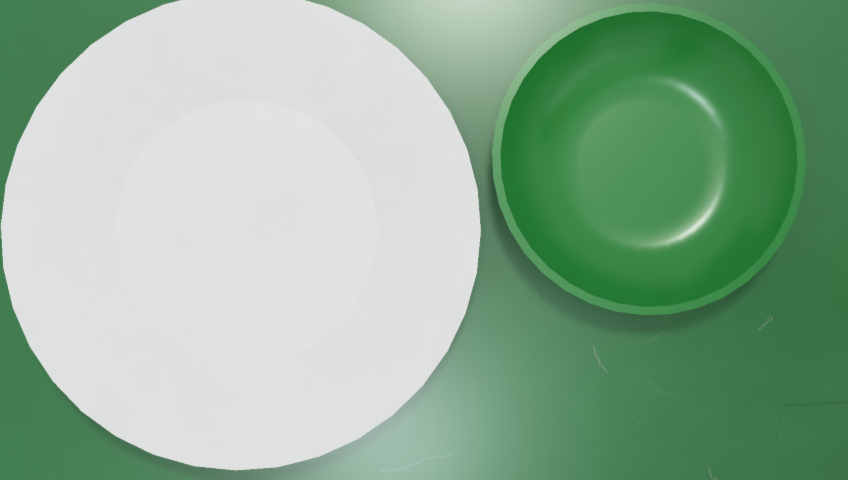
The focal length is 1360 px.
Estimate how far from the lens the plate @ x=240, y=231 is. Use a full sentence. From the lens, the plate @ x=240, y=231 is about 502 millimeters away.
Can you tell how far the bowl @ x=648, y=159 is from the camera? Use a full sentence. The distance from the camera to the bowl @ x=648, y=159 is 503 millimeters.
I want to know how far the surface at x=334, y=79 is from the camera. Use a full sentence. Relative to the camera, the surface at x=334, y=79 sits at a depth of 498 millimeters.
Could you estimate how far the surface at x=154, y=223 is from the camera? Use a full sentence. The surface at x=154, y=223 has a depth from the camera of 502 millimeters.
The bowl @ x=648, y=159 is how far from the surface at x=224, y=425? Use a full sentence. The actual distance between the surface at x=224, y=425 and the bowl @ x=648, y=159 is close to 183 millimeters.
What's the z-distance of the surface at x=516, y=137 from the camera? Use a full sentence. In this image, the depth of the surface at x=516, y=137 is roughly 493 millimeters.
